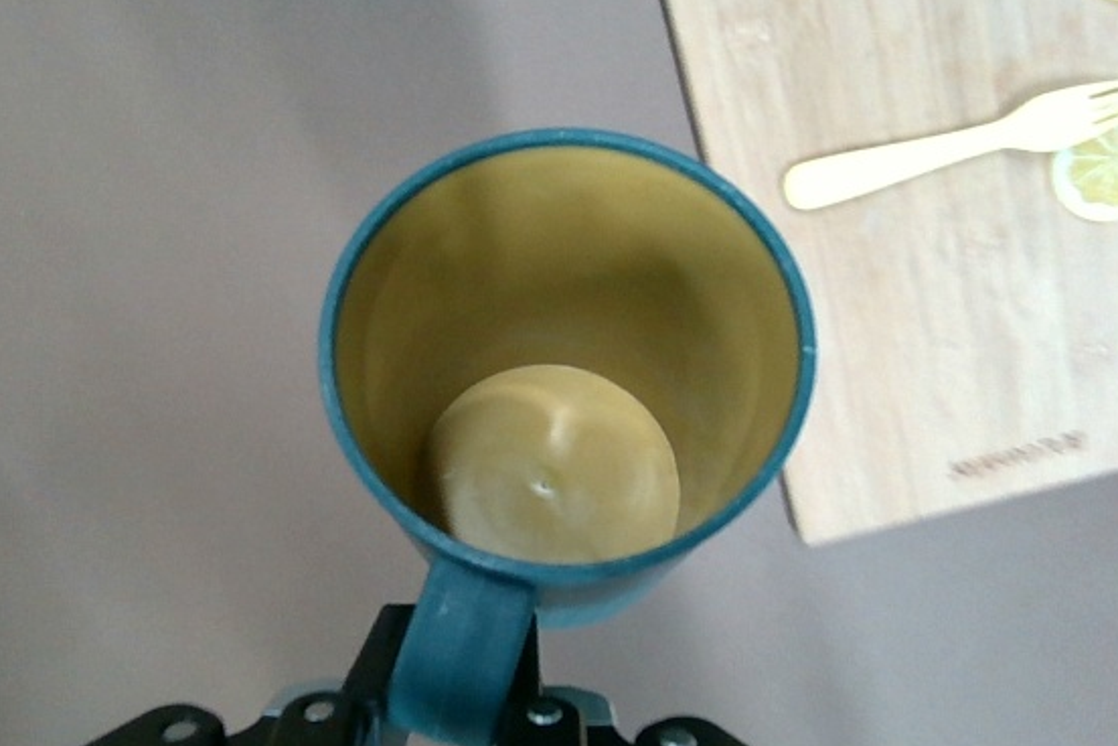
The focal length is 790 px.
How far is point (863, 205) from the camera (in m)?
0.388
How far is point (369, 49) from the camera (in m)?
0.396
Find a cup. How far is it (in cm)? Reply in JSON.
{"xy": [568, 327], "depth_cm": 19.4}
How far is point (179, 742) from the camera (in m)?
0.108
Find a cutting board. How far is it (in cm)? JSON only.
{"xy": [855, 17], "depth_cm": 36.4}
